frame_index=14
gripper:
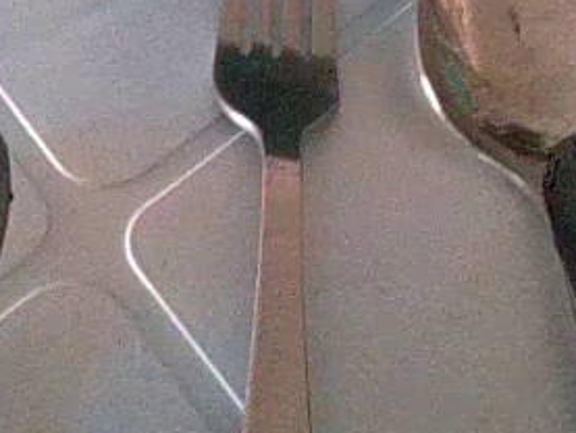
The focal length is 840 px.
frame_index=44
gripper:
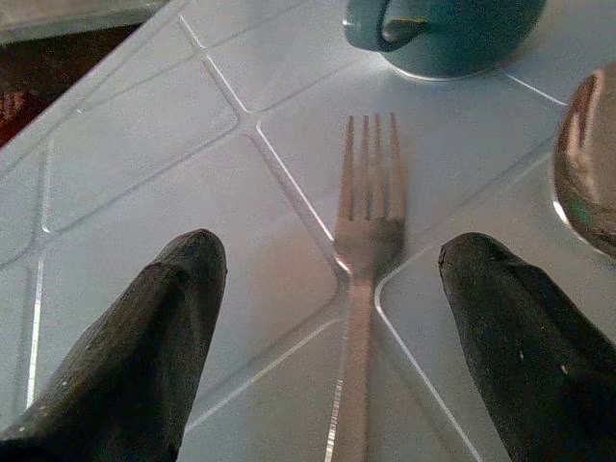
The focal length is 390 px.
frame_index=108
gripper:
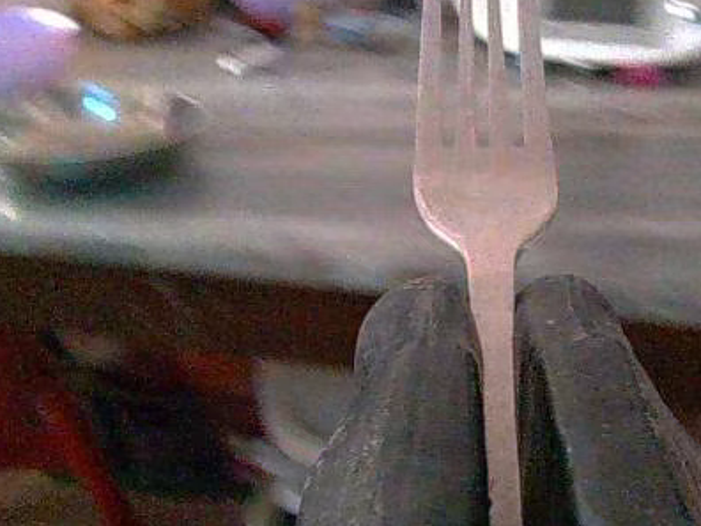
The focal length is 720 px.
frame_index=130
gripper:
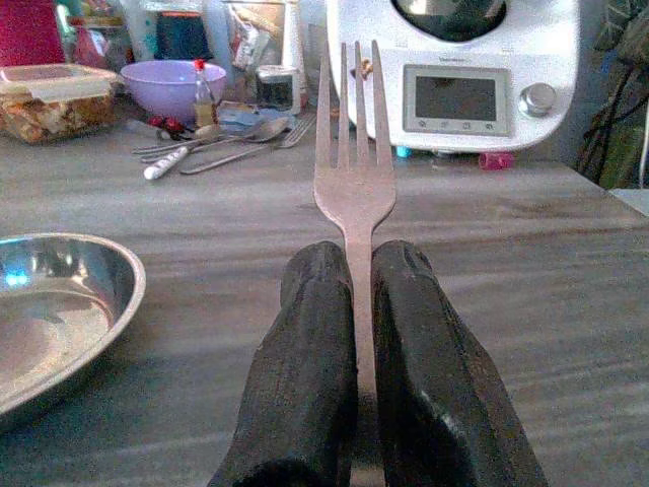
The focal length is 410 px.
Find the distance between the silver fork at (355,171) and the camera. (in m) 0.124 m.
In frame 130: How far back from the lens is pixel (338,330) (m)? 0.065 m.
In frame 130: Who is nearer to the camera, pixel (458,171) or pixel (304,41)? Pixel (458,171).
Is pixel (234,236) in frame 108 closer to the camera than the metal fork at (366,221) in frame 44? Nope.
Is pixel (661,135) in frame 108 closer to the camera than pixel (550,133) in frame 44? Nope.
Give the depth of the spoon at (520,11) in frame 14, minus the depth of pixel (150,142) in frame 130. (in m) -0.348 m.
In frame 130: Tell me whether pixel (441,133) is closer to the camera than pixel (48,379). Nope.
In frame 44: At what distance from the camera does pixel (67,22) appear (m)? 0.422 m.
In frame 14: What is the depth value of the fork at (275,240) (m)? 0.132 m.
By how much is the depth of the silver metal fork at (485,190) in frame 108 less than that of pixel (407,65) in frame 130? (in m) 0.350 m.
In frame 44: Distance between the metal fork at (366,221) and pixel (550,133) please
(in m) 0.076 m.
